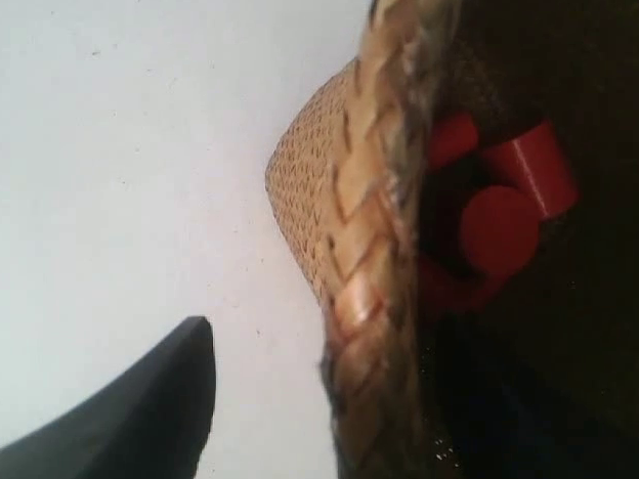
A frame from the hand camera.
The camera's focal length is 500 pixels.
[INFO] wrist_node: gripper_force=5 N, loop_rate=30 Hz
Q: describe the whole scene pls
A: A tan woven container with a braided rim sits on a white surface, with several red pieces inside it. The rim runs down the middle of the view and the inside is in shadow. Two dark, blurry gripper fingers show at the bottom, one on either side of the rim.
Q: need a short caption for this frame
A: A wrist camera looks down over the braided rim of a woven container on a white surface.
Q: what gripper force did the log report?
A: The log reported a gripper force of 5 N.
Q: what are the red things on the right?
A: Small red cylinders or blocks
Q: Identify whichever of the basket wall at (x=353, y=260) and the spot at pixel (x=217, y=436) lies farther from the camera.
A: spot at pixel (x=217, y=436)
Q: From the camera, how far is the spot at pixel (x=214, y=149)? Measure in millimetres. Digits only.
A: 287
